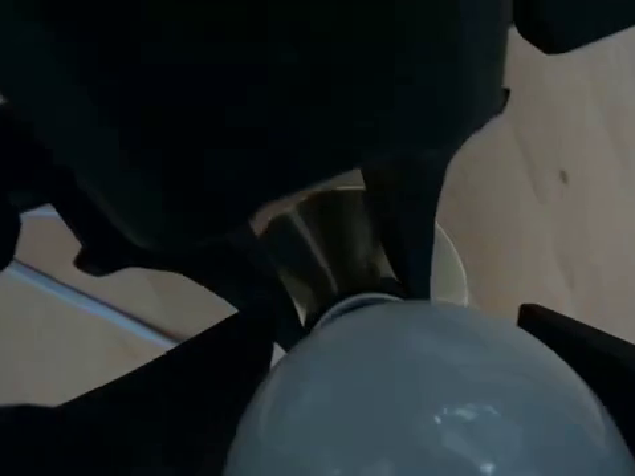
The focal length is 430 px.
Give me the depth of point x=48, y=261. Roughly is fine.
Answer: About 0.19 m from the camera.
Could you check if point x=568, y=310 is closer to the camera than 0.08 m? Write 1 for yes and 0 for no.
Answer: 0
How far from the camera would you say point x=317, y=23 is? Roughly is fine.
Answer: 0.03 m or so.
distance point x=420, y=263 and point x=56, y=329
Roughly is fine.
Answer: About 0.16 m, straight-line.
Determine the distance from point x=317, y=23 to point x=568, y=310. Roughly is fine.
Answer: The distance is about 0.20 m.
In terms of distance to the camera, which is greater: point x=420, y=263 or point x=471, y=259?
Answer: That would be point x=471, y=259.
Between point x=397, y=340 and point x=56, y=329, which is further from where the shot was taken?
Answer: The farther one is point x=56, y=329.
